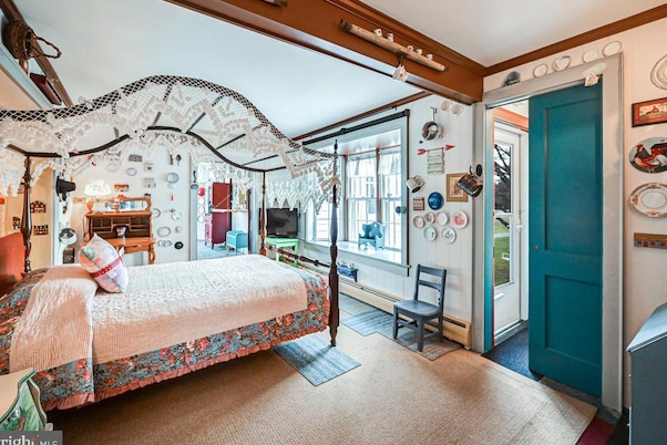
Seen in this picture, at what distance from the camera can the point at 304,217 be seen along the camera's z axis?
5.22m

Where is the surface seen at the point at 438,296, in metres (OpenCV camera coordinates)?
(1.09, 0.76, 2.98)

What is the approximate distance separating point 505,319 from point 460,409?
166cm

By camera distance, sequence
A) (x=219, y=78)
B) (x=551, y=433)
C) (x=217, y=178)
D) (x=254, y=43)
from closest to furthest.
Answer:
(x=551, y=433) → (x=254, y=43) → (x=219, y=78) → (x=217, y=178)

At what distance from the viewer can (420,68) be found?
1.98m

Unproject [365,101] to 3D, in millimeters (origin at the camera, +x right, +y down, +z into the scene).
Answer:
(370, -1417, 3350)

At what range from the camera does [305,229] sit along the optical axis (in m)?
5.23

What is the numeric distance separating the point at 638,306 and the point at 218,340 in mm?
2787

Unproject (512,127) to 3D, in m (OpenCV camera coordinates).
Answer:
(1.97, -1.05, 3.13)

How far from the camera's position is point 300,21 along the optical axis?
1470 mm

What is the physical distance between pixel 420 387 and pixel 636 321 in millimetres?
1449

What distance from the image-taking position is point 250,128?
2.18m

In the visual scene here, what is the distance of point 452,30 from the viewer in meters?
1.90

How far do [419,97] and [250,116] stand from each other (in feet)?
5.91

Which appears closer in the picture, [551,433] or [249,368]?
[551,433]

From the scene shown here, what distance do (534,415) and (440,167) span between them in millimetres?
2080

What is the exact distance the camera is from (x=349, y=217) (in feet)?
15.4

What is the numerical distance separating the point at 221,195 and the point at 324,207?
10.5 ft

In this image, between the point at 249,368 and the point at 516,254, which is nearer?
the point at 249,368

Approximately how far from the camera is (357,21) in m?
1.67

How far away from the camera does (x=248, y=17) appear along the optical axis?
137cm

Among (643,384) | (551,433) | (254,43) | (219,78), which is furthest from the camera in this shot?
(219,78)

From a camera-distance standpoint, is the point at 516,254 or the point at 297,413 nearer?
the point at 297,413
